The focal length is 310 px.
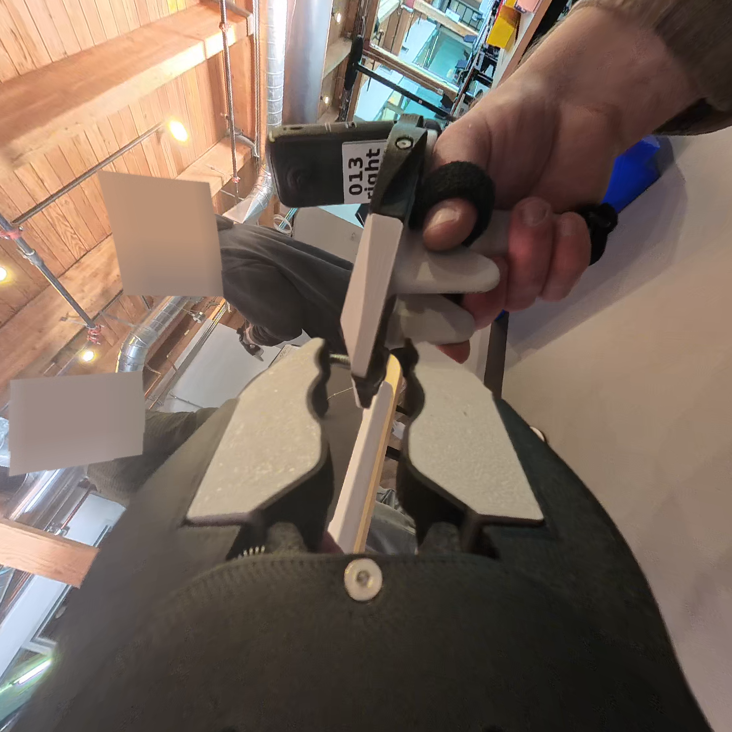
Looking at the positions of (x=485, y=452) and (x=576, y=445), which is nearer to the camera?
(x=485, y=452)

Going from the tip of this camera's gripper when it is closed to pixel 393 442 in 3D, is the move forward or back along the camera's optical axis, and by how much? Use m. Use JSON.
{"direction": "forward", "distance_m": 0.464}

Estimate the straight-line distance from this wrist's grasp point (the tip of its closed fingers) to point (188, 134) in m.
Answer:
4.695

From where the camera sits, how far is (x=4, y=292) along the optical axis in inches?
92.18

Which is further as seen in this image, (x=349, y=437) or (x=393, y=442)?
(x=393, y=442)

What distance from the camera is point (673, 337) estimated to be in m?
0.237

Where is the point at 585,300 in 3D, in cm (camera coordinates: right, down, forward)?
(24.5, -7.3, 34.3)

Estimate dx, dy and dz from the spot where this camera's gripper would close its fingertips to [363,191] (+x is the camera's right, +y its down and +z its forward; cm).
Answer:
(-0.2, -10.9, 6.7)

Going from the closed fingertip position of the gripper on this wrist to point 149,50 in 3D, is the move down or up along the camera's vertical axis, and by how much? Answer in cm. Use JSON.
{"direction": "up", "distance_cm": 247.4}

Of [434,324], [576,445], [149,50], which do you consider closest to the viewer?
[434,324]

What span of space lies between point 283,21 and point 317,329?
3.626 meters

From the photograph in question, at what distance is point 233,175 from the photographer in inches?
147.85

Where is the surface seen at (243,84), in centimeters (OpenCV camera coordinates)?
(-145.9, -334.8, 365.7)

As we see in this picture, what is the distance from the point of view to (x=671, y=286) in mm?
255

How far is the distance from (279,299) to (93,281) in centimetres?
274.0

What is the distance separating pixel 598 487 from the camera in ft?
0.801

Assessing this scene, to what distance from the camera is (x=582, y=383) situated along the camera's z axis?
11.86 inches

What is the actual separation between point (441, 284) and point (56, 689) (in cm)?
13.3

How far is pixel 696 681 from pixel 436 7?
7.711m

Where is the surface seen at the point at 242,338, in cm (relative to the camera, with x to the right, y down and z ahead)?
(-66.6, -14.7, 165.8)

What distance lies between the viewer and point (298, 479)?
6.8 cm

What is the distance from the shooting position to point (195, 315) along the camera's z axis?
12.001 ft

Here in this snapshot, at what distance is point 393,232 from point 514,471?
9.3 cm

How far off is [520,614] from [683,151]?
452 mm

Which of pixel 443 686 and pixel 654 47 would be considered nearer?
pixel 443 686

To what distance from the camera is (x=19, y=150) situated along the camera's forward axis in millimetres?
1759

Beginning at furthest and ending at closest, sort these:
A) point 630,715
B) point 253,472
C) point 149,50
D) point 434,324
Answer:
point 149,50, point 434,324, point 253,472, point 630,715
